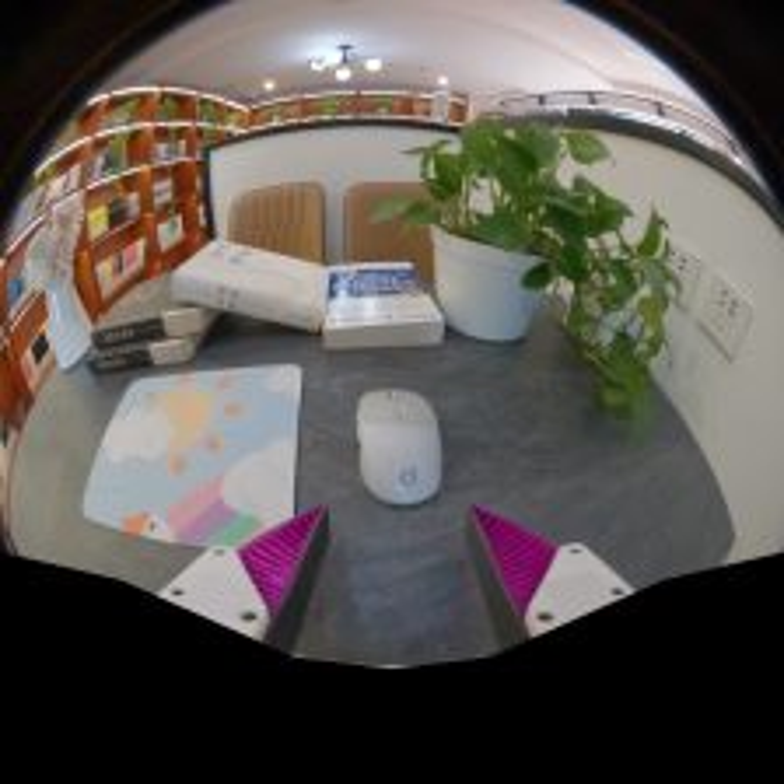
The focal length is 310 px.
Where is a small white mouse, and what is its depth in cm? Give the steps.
Location: (397, 435)
Edges: (362, 446), (439, 446)
Apparent size = 439 − 362 = 77 px
Real size ≈ 5.5 cm
Distance from the camera = focal length × real size / apparent size = 310 × 5.5 / 77 = 22.1 cm
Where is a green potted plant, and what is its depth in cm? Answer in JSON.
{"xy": [488, 285], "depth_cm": 31.7}
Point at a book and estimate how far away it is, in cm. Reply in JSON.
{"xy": [225, 274], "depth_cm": 32.0}
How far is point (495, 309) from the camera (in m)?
0.34
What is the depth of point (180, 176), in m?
1.75
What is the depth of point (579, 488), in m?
0.22
